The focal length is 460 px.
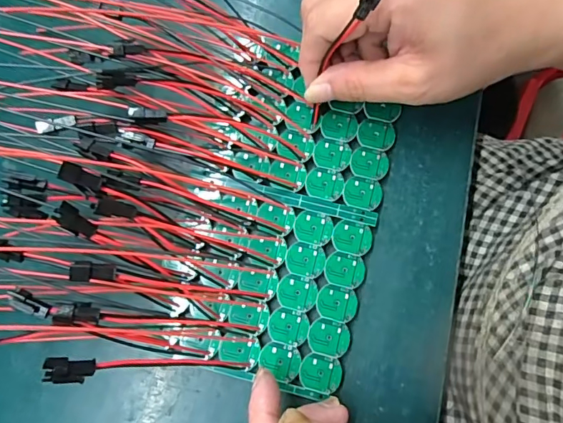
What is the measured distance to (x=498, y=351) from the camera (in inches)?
11.41

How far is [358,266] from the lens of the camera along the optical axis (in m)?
0.251

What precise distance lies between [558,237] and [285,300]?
0.645 ft

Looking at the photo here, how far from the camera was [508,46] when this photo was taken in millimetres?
212

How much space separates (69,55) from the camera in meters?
0.245

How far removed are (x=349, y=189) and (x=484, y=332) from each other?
5.49 inches

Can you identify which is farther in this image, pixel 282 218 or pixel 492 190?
pixel 492 190

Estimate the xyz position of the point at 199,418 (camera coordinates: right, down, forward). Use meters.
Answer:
(-0.043, 0.110, 0.242)

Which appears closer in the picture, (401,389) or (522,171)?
(401,389)

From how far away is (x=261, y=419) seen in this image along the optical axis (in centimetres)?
19.4

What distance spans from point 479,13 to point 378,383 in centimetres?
18.8

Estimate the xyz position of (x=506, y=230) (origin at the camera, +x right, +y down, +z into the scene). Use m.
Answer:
(0.174, 0.015, 0.353)

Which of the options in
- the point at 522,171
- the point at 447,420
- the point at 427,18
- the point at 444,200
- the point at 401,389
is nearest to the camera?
the point at 427,18

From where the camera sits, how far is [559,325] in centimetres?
27.3

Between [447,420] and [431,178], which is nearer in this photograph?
[431,178]

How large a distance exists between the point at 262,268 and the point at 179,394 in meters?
0.081

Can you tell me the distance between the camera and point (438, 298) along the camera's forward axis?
254mm

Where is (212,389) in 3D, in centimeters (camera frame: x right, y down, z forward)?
(-3.7, 9.6, 24.6)

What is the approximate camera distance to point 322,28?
0.720ft

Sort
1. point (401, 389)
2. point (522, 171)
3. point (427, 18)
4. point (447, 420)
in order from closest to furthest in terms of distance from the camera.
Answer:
point (427, 18)
point (401, 389)
point (447, 420)
point (522, 171)

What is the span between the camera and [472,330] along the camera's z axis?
12.27 inches

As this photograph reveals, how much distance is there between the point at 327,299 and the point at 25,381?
171 mm

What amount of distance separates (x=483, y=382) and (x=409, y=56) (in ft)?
0.692
